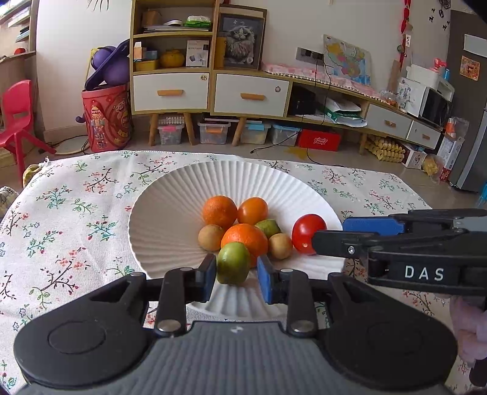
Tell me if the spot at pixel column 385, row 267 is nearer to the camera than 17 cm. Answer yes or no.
yes
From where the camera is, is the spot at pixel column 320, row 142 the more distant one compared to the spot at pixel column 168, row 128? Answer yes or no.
yes
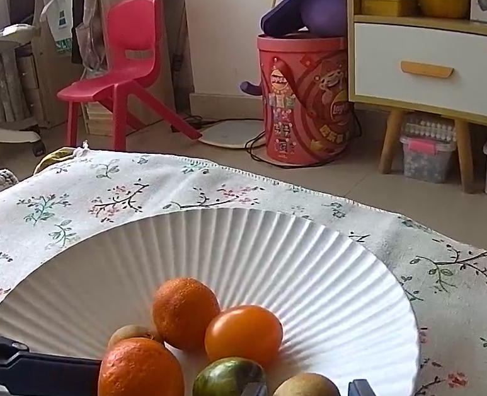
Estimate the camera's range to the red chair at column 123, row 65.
Roughly 151.1 cm.
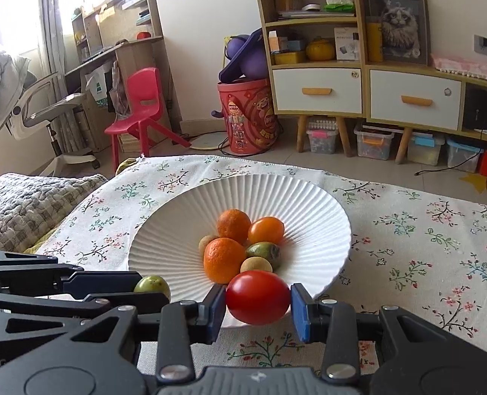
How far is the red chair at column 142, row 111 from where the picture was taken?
Somewhere near 147.4 cm.
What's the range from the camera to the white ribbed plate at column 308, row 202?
About 29.5 cm.
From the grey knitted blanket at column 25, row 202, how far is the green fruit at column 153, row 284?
About 42.5 cm, straight-line.
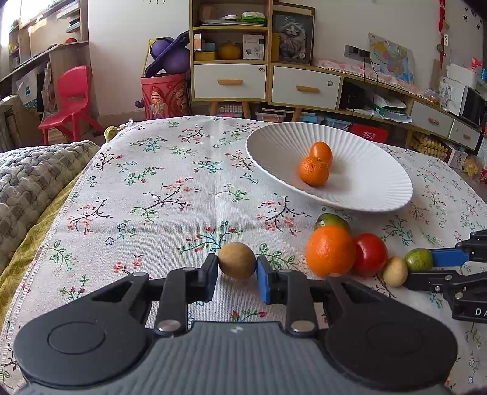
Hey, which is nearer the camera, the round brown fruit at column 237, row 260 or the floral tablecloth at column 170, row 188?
The round brown fruit is closer.
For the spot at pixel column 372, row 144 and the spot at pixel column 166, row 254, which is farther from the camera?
the spot at pixel column 372, row 144
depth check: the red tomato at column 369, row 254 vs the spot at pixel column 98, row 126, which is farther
The spot at pixel column 98, row 126 is farther.
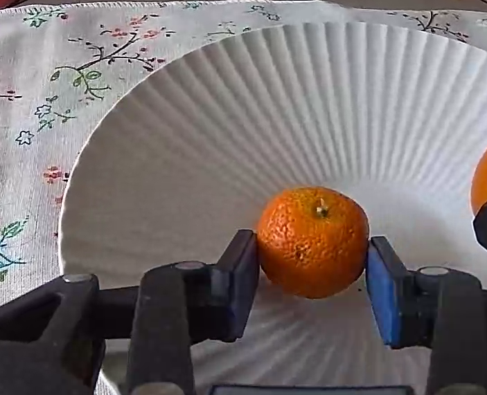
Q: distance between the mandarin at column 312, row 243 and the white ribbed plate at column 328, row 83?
Approximately 10.0 cm.
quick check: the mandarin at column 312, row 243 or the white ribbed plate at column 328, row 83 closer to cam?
Pretty sure it's the mandarin.
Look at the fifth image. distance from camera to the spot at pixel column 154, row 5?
Approximately 31.5 cm.
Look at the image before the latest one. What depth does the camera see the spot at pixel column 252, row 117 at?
Estimated at 118.6 cm.
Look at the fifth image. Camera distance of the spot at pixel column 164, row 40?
28.6 cm from the camera.
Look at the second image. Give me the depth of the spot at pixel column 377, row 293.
It's 21.0 cm away.
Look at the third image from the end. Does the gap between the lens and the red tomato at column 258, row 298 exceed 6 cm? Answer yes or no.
yes
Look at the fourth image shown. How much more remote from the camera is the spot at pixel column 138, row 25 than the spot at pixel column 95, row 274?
The spot at pixel column 138, row 25 is farther by 79.9 cm.
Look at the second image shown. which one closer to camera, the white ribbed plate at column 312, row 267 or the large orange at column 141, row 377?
the large orange
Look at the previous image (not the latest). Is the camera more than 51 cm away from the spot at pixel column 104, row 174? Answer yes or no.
no
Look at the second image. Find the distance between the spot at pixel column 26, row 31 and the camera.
Estimated at 156.9 cm.
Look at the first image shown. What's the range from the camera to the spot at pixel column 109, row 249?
Depth: 20.7 cm.
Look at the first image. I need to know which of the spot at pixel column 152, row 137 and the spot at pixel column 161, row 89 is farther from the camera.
The spot at pixel column 152, row 137 is further away.
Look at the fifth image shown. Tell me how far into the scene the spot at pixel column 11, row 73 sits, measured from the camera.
About 26.4 cm from the camera.
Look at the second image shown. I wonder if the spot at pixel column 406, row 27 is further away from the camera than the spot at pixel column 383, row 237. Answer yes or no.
yes
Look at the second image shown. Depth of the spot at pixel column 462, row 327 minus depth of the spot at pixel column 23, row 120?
Roughly -170.9 cm.
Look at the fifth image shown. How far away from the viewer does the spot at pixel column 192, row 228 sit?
Maybe 17.8 cm.
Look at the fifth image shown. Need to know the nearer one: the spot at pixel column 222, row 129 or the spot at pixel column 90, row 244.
The spot at pixel column 90, row 244 sits closer.
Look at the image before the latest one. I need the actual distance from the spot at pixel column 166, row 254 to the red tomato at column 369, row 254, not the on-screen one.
The distance is about 16.6 cm.
